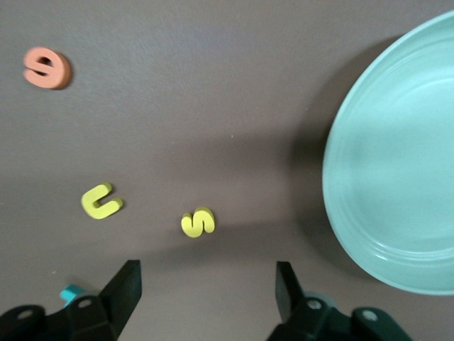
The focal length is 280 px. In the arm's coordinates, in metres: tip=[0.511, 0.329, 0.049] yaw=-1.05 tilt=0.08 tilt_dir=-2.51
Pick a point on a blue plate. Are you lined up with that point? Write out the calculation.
Blue plate: pixel (388, 161)
Where the gripper would land: (213, 231)
Error right in the picture ≈ 0.132 m
Error up in the picture ≈ 0.057 m
Picture right, in the arm's axes = (cos(yaw), sin(yaw)) = (cos(-1.05), sin(-1.05)) = (0.498, -0.867)
Picture up, in the arm's axes = (-sin(yaw), cos(yaw)) = (0.867, 0.498)
Move = error right · picture right + error up · picture up = 0.132 · (0.498, -0.867) + 0.057 · (0.867, 0.498) = (0.115, -0.086) m
New position = tip + move = (0.511, 0.329) + (0.115, -0.086) = (0.626, 0.243) m
Length of the move = √(0.115² + (-0.086)²) = 0.144 m
Lined up (within 0.02 m)? 0.144 ≥ 0.02, so no
